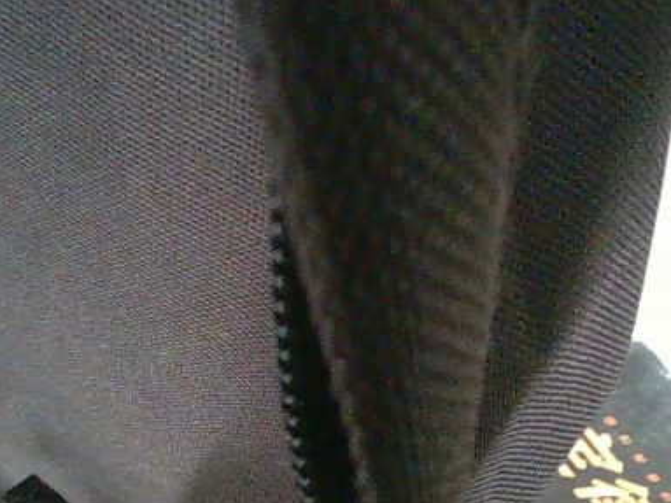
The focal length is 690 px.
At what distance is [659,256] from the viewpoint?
0.165 m

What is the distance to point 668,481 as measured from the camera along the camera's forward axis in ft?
0.641

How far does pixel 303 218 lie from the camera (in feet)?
0.147

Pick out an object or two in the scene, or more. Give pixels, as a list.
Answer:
- zipper teeth (293, 377)

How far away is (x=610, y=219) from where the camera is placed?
0.109 metres

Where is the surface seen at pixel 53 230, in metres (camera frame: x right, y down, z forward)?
(-0.056, -0.004, 0.141)

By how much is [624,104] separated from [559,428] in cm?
5.7

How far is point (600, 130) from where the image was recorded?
102 millimetres

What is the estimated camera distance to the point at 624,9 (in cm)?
9.7

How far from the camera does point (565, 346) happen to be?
11.3cm

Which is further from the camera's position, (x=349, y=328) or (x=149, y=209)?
(x=149, y=209)

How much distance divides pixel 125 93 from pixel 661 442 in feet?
0.550

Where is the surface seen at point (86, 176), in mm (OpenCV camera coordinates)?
(-45, -14, 131)

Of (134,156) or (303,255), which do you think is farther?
(134,156)

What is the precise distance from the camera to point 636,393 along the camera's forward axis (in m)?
0.183

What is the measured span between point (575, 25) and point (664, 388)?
0.396 feet

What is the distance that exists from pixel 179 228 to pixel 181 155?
0.046ft
